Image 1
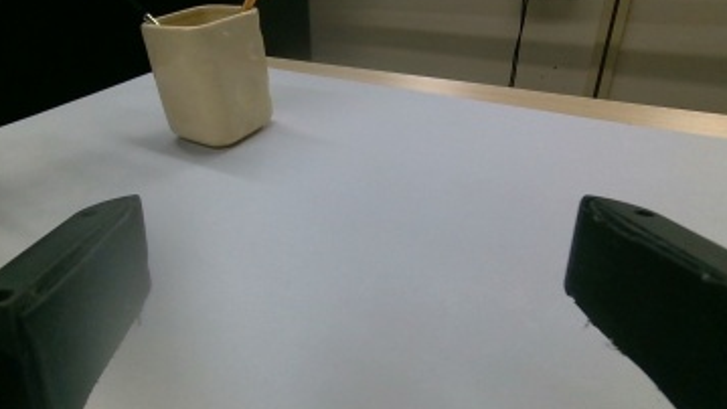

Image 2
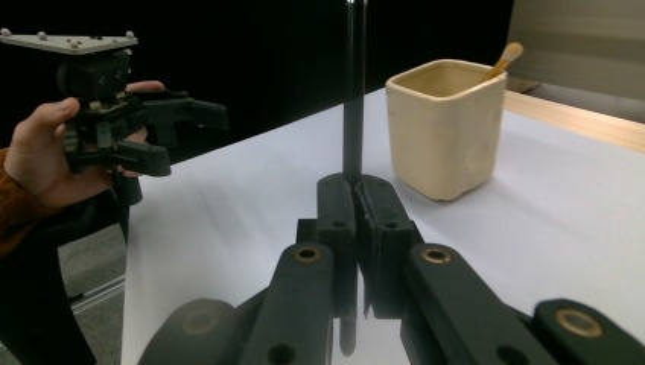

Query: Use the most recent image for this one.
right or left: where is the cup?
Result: Right.
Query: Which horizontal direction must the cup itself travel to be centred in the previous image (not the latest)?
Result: Right.
